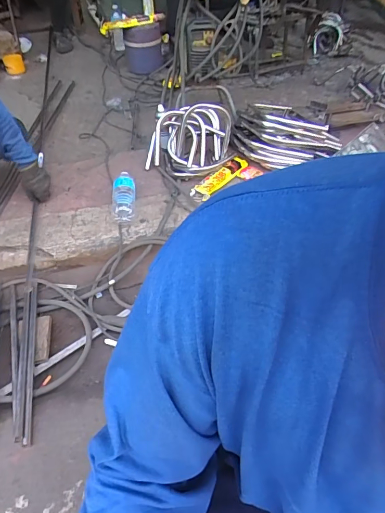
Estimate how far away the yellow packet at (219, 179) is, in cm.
133.1
